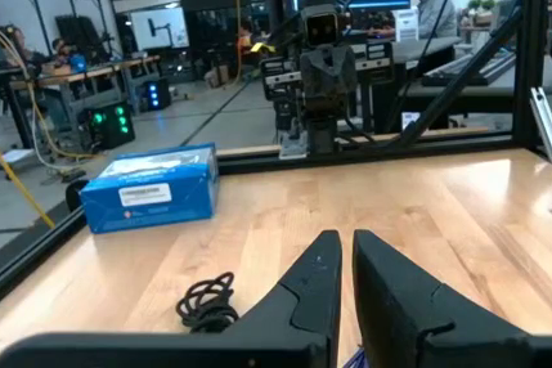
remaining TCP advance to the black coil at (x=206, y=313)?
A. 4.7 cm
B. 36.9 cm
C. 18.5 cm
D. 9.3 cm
C
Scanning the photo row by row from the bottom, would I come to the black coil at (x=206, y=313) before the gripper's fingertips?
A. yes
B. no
A
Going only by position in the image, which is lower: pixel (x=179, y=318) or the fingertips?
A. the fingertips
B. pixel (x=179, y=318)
B
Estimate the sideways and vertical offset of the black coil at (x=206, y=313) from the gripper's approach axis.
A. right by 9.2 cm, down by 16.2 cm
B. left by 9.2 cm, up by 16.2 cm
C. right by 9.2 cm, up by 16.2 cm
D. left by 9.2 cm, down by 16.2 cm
D
